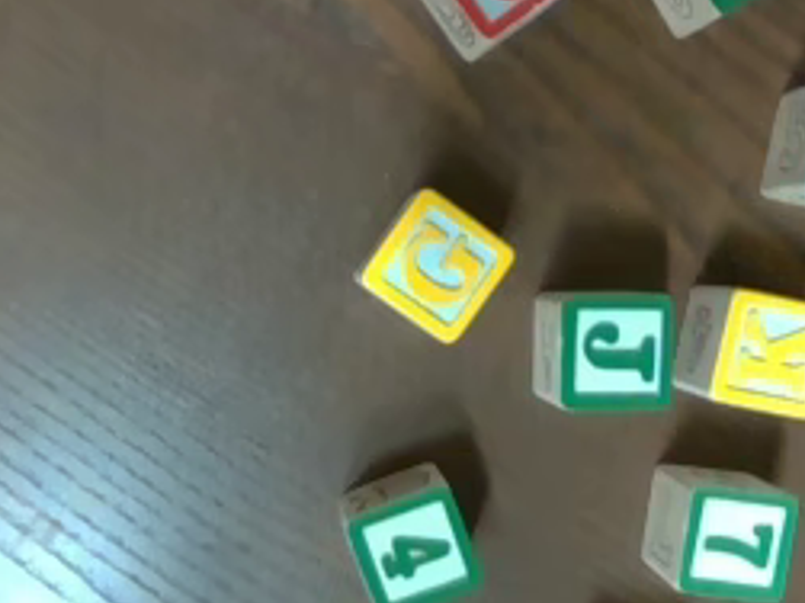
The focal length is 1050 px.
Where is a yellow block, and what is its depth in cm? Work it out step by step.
Position in the image: (434, 271)
Edge pixels: (388, 231), (484, 300)
Size in the image = sqrt((484 - 388)**2 + (300 - 231)**2) = 118 px
Actual size ~ 3.1 cm
Depth = focal length * actual size / size in the image = 1050 * 3.1 / 118 = 27.6 cm
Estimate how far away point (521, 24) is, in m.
0.262
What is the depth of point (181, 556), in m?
0.304
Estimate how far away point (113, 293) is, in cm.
29.6
